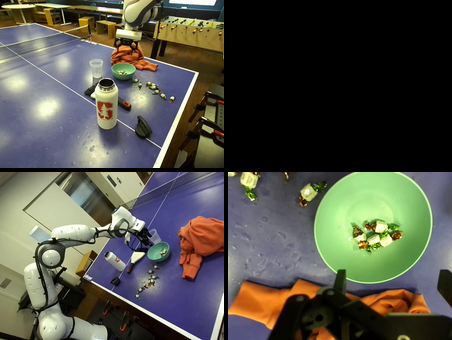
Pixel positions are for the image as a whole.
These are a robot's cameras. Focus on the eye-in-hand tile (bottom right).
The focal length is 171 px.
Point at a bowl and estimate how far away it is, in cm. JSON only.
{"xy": [372, 210], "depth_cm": 29.5}
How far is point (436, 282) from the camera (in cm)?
38.2
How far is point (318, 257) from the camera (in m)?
0.33
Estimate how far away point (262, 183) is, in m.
0.27
